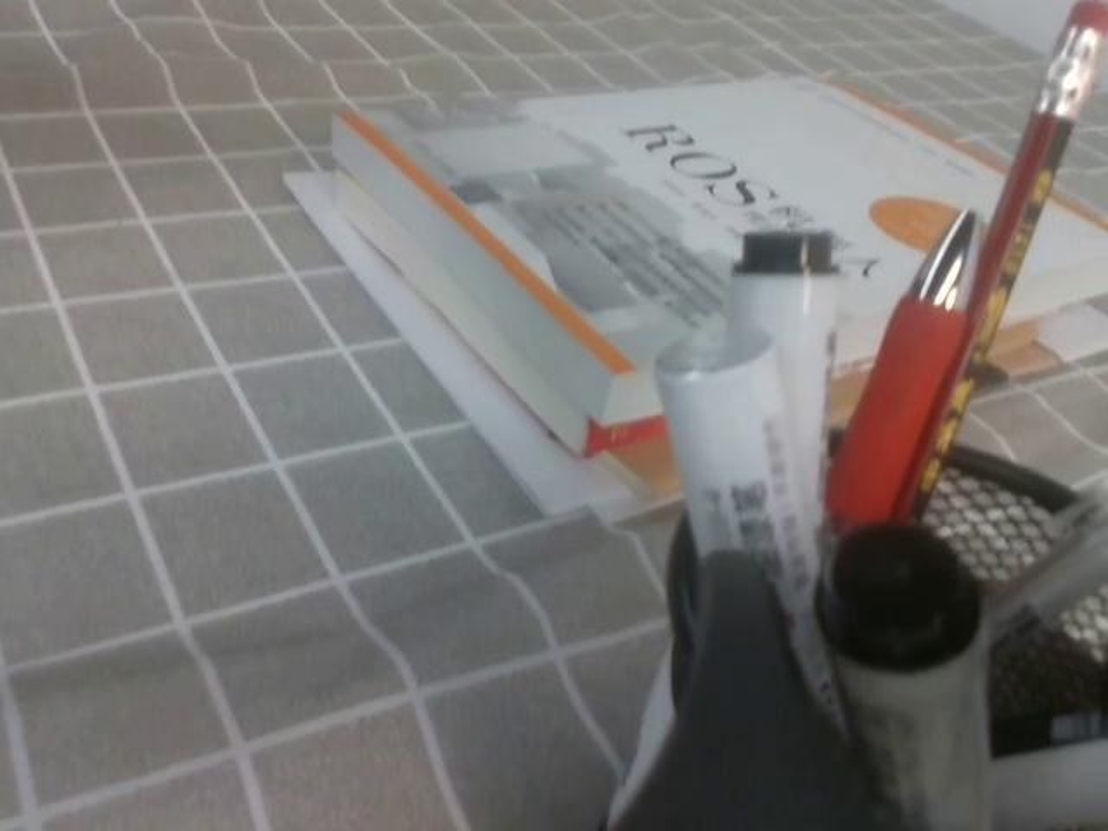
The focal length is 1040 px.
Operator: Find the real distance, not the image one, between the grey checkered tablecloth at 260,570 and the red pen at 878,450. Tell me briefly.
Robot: Roughly 16 centimeters.
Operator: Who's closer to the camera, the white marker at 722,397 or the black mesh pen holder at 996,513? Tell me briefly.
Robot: Should be the white marker.
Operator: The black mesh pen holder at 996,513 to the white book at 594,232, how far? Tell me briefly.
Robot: Looks like 20 centimeters.
